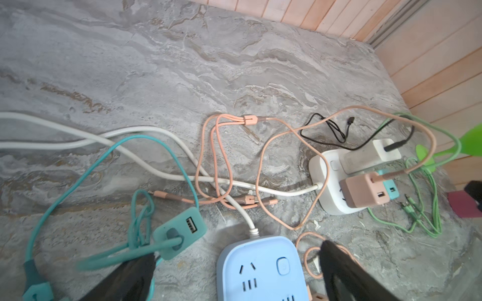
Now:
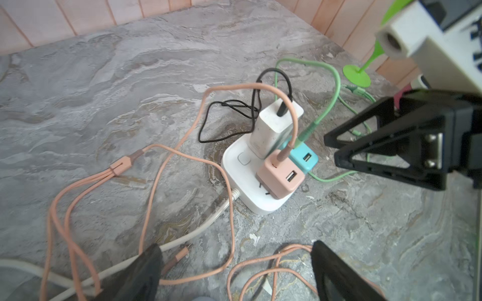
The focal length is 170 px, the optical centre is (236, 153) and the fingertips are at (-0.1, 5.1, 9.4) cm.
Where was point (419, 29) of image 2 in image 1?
out of view
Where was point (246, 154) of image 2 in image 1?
[337, 163]
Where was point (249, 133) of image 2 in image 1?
[349, 150]
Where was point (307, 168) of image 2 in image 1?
[391, 197]
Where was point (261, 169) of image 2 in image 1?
[354, 179]
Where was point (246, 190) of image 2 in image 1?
[330, 187]
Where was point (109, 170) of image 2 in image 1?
[242, 118]
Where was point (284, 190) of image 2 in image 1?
[371, 200]
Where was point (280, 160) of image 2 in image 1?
[378, 180]
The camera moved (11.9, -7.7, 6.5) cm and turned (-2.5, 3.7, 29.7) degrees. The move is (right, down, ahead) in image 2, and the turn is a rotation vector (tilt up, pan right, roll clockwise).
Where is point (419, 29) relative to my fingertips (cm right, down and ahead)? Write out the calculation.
In image 1: out of view, so can't triangulate
Depth by eye: about 13.1 cm
Right of the camera: about 14.1 cm
Down from the camera: about -9.0 cm
From the fingertips = (right, down, depth) - fingertips = (14.1, -9.0, 13.1) - (-0.1, 5.1, 9.4) = (14.2, -14.1, 3.7) cm
Would the fingertips close on that exact spot? no
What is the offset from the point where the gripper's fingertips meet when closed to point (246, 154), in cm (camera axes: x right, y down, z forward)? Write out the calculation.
In image 1: (337, 163)
Lens distortion: small
With the camera's turn undone = (337, 163) rotated by (2.5, -3.7, -29.7) degrees = (314, 109)
Disparity in x = 314 - 246 = 68 px
Pixels from centre = 314 - 236 = 78 px
Depth = (focal length * move right - pixels from centre * move ahead) / disparity = (170 * 11.9 - 78 * 6.5) / 68 = (2023 - 507) / 68 = 1516 / 68 = 22.3 cm
Right of the camera = (x - centre x) * depth / focal length = (246 - 236) * 22.3 / 170 = 1.3 cm
Down from the camera = (y - centre y) * depth / focal length = (154 - 153) * 22.3 / 170 = 0.1 cm
From the fingertips = (right, down, depth) - fingertips = (1.3, 0.1, 22.3) - (-0.1, 5.1, 9.4) = (1.4, -5.0, 12.9) cm
Would the fingertips close on that exact spot? no
